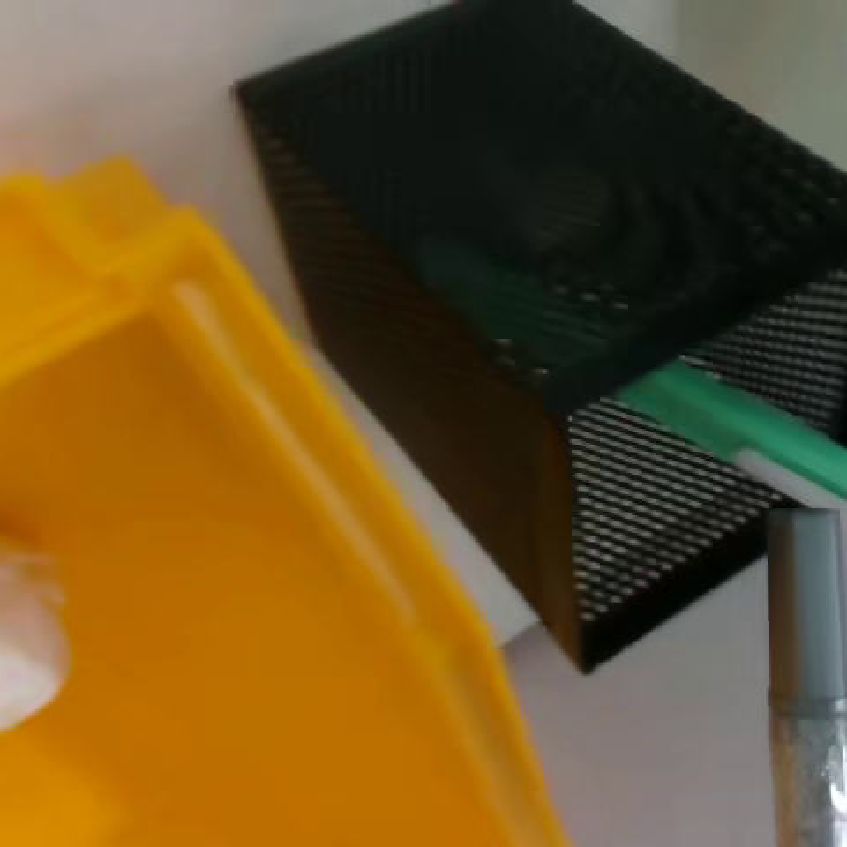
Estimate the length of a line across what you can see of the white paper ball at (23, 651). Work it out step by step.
Actual span ≈ 3.3 cm
Opposite edges: (23, 554), (23, 720)
Span in pixels = 720 - 554 = 166 px
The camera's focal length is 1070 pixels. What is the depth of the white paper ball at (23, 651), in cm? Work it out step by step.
Distance from the camera = focal length × actual span / span in pixels = 1070 × 3.3 / 166 = 21.3 cm
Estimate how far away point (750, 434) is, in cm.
21.3
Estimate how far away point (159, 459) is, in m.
0.247
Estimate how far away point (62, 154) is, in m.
0.196
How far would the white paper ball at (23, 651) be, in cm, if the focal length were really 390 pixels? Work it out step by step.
Distance from the camera = focal length × actual span / span in pixels = 390 × 3.3 / 166 = 7.8 cm
